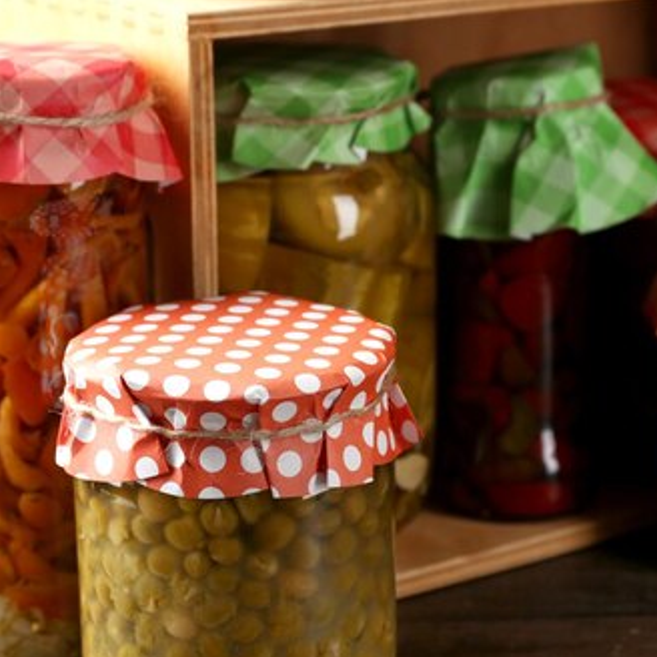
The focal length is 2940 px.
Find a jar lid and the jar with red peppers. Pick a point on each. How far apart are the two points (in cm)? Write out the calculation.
Jar lid: at (233, 399), depth: about 87.0 cm
Jar with red peppers: at (525, 273), depth: about 106.4 cm
Gap in the image plane: about 10.3 cm
Depth gap = 106.4 - 87.0 = 19.4 cm
Distance = sqrt(gap in the image plane^2 + depth gap^2) = sqrt(10.3^2 + 19.4^2) = 22.0 cm
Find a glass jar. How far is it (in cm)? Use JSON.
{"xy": [7, 405], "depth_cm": 94.2}
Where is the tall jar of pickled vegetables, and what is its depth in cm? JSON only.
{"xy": [331, 203], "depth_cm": 99.3}
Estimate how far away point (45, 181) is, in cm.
91.0
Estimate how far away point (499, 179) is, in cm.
104.2
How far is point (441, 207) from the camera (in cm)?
104.7
